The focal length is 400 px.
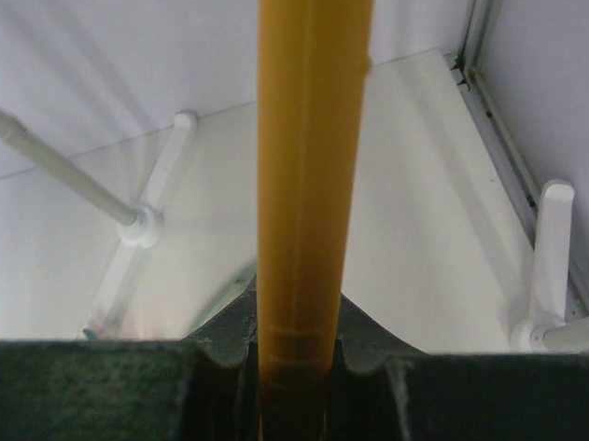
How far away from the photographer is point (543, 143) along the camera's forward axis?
486mm

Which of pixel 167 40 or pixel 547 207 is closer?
pixel 547 207

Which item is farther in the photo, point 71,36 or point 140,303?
point 140,303

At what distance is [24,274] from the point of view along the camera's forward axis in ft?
1.934

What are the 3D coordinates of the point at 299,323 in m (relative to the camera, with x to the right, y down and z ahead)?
(0.001, 0.016, 0.062)

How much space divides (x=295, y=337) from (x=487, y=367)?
0.035m

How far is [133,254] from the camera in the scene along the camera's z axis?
54.7cm

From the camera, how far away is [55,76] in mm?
519

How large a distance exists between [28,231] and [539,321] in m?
0.700

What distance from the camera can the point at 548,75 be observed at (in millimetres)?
445

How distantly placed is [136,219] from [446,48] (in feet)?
1.675

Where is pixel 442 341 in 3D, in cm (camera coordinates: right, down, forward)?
(16.4, 13.4, 44.2)

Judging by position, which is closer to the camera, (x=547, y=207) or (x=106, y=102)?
(x=547, y=207)

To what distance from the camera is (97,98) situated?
1.848ft

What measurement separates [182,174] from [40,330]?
289 millimetres

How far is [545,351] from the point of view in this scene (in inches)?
15.07

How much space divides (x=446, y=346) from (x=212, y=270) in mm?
299

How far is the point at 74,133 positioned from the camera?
0.616 meters

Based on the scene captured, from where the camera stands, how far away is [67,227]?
606 millimetres

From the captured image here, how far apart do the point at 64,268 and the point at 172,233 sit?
168mm

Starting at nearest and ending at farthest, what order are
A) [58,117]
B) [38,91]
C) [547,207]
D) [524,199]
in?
1. [547,207]
2. [524,199]
3. [38,91]
4. [58,117]

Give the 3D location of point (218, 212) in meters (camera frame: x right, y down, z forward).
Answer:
(-0.105, -0.012, 0.564)

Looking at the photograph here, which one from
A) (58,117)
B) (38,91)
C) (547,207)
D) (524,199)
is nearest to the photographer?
(547,207)
